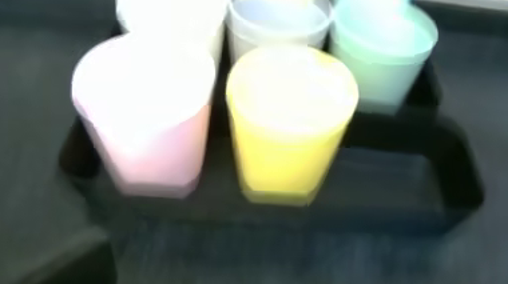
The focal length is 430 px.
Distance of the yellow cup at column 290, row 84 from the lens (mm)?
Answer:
273 mm
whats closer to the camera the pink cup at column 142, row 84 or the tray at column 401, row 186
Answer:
the pink cup
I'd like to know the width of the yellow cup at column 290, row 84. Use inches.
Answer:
2.5 in
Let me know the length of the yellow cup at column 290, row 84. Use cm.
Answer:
10.0 cm
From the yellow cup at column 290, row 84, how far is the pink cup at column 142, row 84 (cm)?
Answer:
9.2 cm
